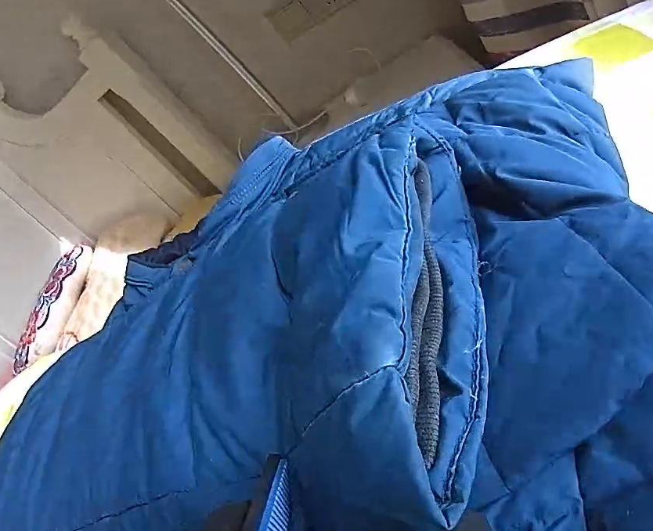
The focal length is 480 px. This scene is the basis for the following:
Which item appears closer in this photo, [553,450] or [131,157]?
[553,450]

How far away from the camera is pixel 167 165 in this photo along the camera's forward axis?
1084 millimetres

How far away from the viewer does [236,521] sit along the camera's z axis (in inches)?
3.28

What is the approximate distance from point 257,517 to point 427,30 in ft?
3.42

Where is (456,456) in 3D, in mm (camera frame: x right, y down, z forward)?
(28, 40, 95)

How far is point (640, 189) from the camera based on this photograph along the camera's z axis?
0.16 metres

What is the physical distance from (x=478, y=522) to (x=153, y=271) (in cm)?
36.5

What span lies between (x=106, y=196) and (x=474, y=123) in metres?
1.12

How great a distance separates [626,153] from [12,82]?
125.8 cm

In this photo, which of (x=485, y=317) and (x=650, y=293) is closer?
(x=650, y=293)

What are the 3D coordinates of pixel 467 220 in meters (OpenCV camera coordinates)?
(0.042, -0.014, 0.142)

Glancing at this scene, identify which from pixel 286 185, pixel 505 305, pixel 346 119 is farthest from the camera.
pixel 346 119

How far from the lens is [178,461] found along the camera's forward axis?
0.14 meters

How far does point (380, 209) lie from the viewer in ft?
0.47

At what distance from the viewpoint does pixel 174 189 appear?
112.0 centimetres

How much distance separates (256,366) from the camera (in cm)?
13.6

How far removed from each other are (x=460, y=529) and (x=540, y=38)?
0.72 m

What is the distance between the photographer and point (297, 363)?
0.12m

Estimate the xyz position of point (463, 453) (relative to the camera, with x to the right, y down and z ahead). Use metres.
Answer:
(0.030, 0.040, 0.096)

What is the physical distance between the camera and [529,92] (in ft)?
0.63

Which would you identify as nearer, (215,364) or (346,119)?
(215,364)

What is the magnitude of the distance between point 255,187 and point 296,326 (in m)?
0.22

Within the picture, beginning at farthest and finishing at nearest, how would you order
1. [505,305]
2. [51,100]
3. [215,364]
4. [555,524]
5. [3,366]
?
[3,366]
[51,100]
[215,364]
[505,305]
[555,524]
